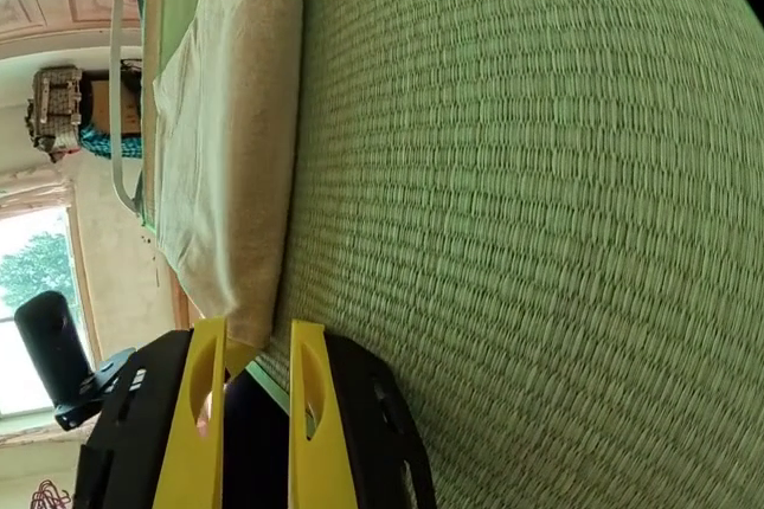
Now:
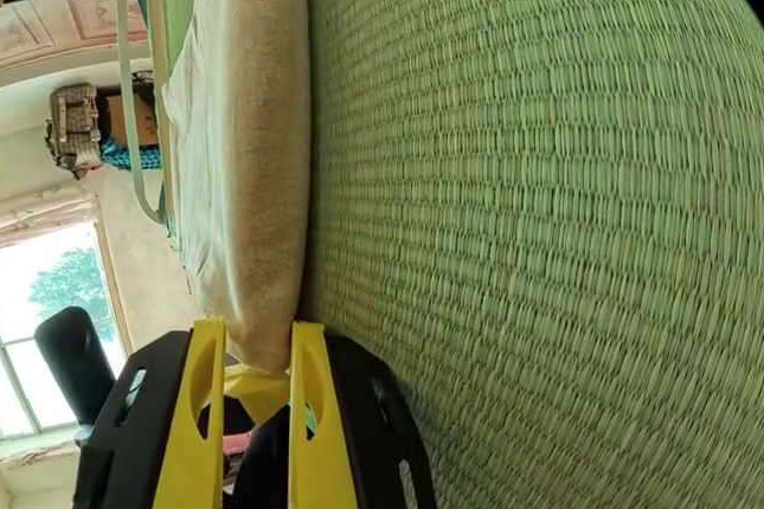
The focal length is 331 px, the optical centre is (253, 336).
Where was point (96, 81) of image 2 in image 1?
[82, 64]
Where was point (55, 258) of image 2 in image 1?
[22, 242]
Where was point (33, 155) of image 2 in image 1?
[12, 134]
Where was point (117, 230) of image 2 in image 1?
[90, 216]
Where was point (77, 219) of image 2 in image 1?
[50, 203]
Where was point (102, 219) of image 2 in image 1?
[75, 204]
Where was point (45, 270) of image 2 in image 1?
[12, 253]
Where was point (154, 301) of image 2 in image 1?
[122, 291]
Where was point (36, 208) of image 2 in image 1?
[9, 189]
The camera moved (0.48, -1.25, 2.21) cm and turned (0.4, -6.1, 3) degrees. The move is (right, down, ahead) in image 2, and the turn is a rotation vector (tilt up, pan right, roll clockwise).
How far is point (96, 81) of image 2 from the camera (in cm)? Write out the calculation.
In image 1: (82, 64)
Lens distortion: too large to triangulate
Depth by eye ≈ 145.3 cm
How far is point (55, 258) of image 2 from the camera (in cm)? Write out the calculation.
In image 1: (22, 242)
Lens distortion: too large to triangulate
Depth by eye ≈ 247.3 cm
